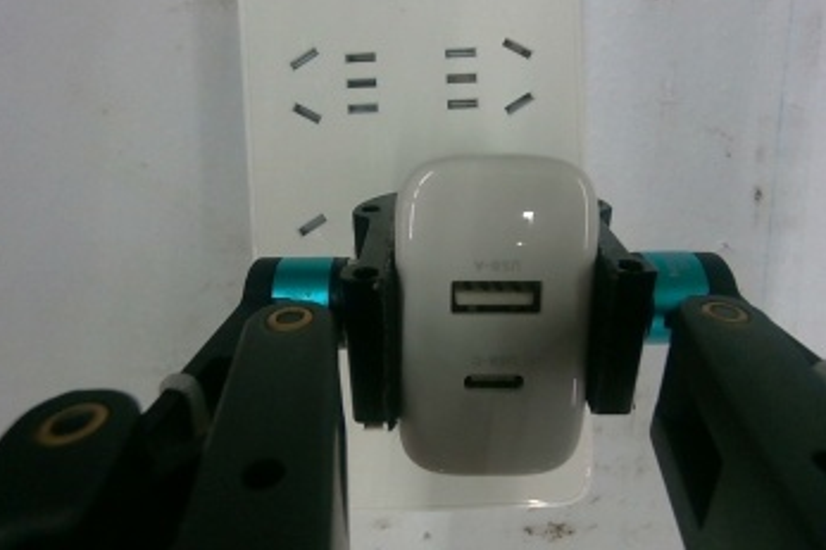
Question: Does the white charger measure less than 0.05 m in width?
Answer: Yes

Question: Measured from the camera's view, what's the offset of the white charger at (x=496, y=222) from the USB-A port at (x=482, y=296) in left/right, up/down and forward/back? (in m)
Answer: Right 0.002 m, up 0.013 m, back 0.002 m

